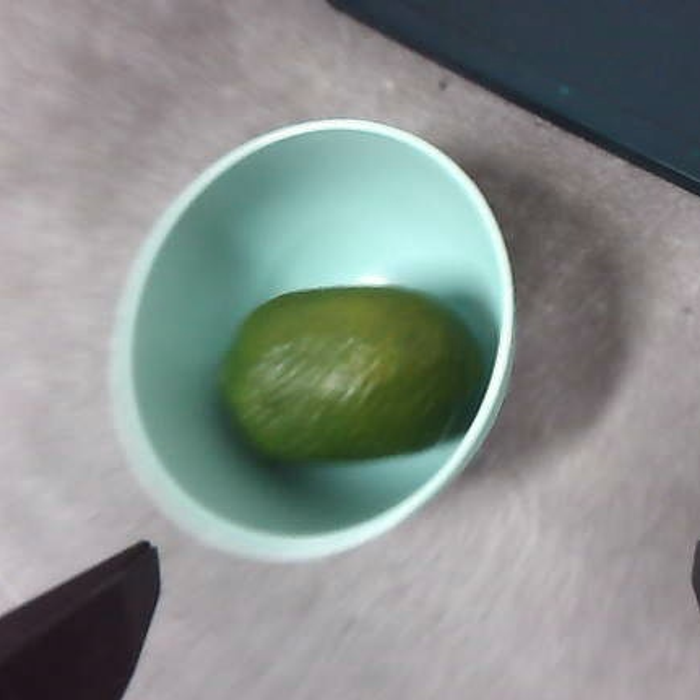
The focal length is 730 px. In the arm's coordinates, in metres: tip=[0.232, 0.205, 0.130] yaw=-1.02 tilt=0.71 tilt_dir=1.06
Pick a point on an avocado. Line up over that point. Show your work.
Avocado: at (351, 374)
Where the gripper would land: (561, 564)
Offset right in the image ≈ -0.043 m
Offset up in the image ≈ 0.048 m
Image right, in the arm's axes = (cos(yaw), sin(yaw)) = (cos(-1.02), sin(-1.02)) = (0.523, -0.852)
Image up, in the arm's axes = (-sin(yaw), cos(yaw)) = (0.852, 0.523)
Move = offset right · image right + offset up · image up = -0.043 · (0.523, -0.852) + 0.048 · (0.852, 0.523) = (0.018, 0.062) m
Goal = tip + move = (0.232, 0.205) + (0.018, 0.062) = (0.250, 0.267) m
Distance to move = √(0.018² + 0.062²) = 0.065 m
Lined up before moving (within 0.02 m)? 0.065 ≥ 0.02, so no
